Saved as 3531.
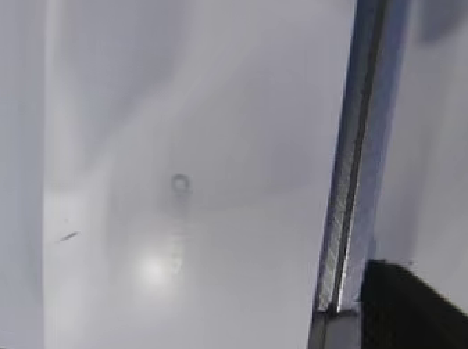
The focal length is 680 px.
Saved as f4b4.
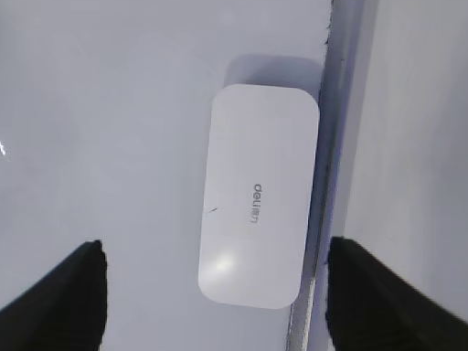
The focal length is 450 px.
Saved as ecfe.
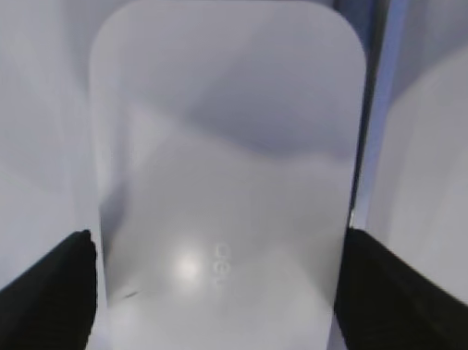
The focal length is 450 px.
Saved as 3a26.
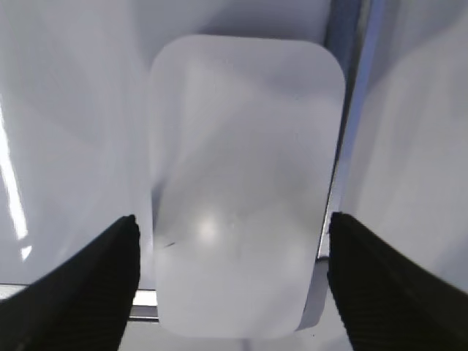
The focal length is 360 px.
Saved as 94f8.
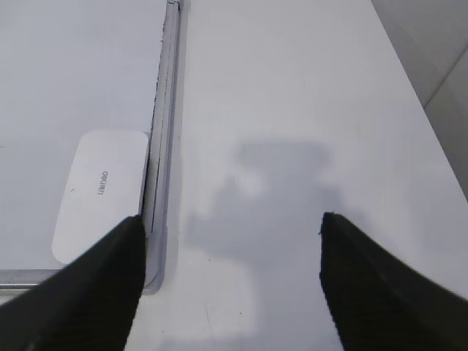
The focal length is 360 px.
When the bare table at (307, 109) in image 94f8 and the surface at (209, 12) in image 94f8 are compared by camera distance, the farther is the surface at (209, 12) in image 94f8.
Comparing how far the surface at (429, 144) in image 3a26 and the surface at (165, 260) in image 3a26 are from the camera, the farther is the surface at (429, 144) in image 3a26.
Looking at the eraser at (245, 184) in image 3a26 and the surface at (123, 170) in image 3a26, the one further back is the surface at (123, 170) in image 3a26.
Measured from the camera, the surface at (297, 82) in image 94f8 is 457mm away.
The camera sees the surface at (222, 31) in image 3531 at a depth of 134mm.
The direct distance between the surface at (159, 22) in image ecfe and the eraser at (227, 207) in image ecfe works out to 45mm.
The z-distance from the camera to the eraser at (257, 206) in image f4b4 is 261mm.
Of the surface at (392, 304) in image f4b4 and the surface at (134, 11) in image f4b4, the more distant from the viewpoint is the surface at (134, 11) in image f4b4.
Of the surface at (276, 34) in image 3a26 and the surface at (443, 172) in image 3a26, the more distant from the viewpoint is the surface at (443, 172) in image 3a26.
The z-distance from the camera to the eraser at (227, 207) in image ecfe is 110mm.
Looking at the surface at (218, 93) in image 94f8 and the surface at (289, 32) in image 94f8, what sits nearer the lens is the surface at (218, 93) in image 94f8.
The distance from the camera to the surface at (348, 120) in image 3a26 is 138mm.
